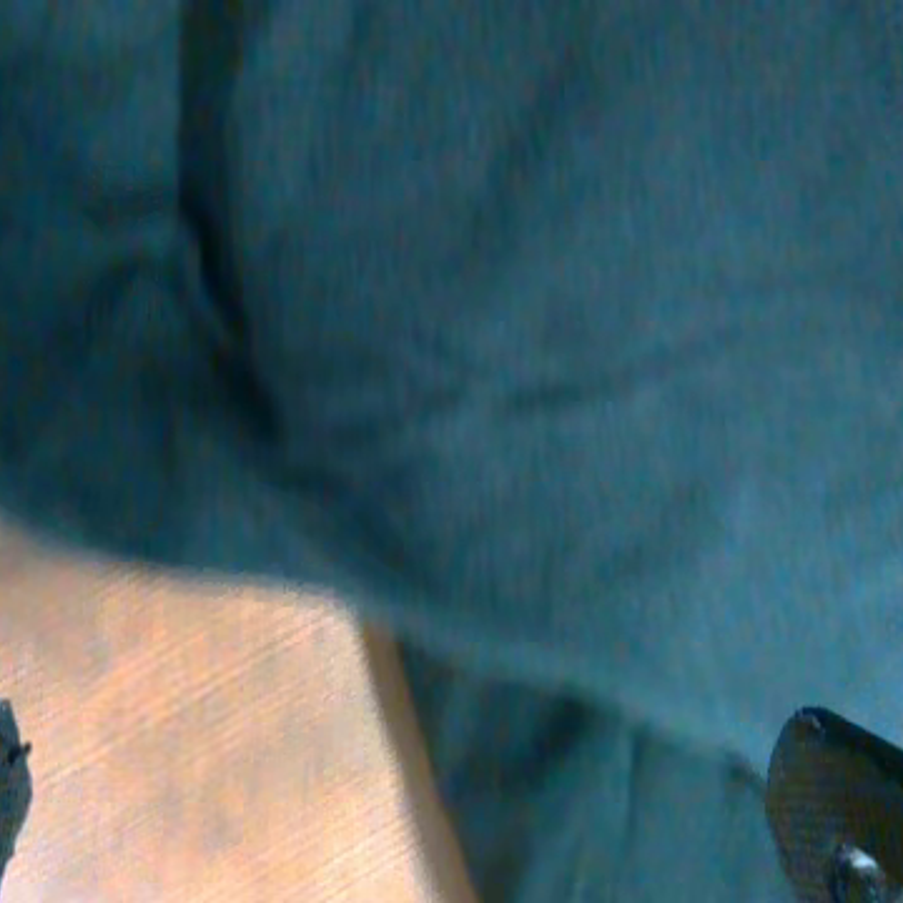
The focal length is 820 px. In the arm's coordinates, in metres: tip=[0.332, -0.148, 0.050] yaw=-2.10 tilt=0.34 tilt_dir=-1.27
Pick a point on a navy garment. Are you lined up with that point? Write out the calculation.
Navy garment: pixel (445, 309)
Going straight down, the gripper lands at: (334, 609)
Gap right in the image: about 0.015 m
Gap up in the image: about 0.051 m
Image right, in the arm's axes = (cos(yaw), sin(yaw)) = (cos(-2.10), sin(-2.10)) = (-0.505, -0.863)
Image up, in the arm's axes = (-sin(yaw), cos(yaw)) = (0.863, -0.505)
Move = gap right * image right + gap up * image up = 0.015 * (-0.505, -0.863) + 0.051 * (0.863, -0.505) = (0.036, -0.039) m
Goal = tip + move = (0.332, -0.148) + (0.036, -0.039) = (0.368, -0.187) m
Distance to move = sqrt(0.036^2 + (-0.039)^2) = 0.053 m
Lined up (within 0.02 m)? 0.053 >= 0.02, so no
